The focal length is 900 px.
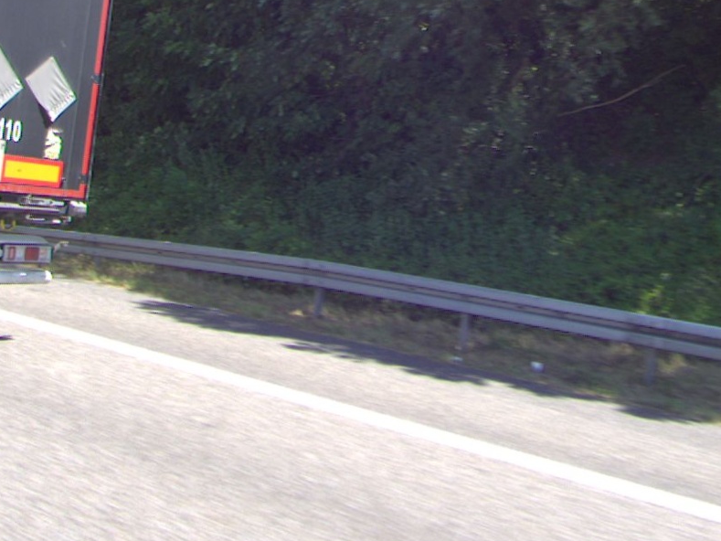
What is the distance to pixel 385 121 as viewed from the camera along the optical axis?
61.2 feet

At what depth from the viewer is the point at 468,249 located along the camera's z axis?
12846 millimetres

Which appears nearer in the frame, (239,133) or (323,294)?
(323,294)

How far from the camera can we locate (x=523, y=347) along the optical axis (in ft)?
34.2

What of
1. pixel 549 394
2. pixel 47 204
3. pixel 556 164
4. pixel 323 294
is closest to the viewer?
pixel 47 204

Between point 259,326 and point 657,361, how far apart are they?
4.30 metres

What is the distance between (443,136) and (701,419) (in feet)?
24.0

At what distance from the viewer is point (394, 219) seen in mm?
14240

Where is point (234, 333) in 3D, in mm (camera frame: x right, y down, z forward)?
(-1316, 614, 9524)

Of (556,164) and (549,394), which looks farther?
(556,164)

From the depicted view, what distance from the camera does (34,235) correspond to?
6724mm

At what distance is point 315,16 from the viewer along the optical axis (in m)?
14.8

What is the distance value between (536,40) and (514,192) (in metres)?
2.84

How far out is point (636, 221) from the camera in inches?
512

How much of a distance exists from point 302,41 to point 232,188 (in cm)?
300

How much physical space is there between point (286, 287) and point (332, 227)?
1.26m

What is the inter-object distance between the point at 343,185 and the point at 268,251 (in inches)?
111

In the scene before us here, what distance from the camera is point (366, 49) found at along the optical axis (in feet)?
50.1

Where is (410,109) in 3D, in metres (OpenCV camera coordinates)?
(0.86, -2.67, 15.35)

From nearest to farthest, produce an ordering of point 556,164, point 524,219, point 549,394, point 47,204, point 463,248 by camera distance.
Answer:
point 47,204, point 549,394, point 463,248, point 524,219, point 556,164

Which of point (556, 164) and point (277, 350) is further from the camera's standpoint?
point (556, 164)

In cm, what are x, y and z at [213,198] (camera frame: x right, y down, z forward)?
(-267, -127, 1645)

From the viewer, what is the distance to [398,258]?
13137 mm
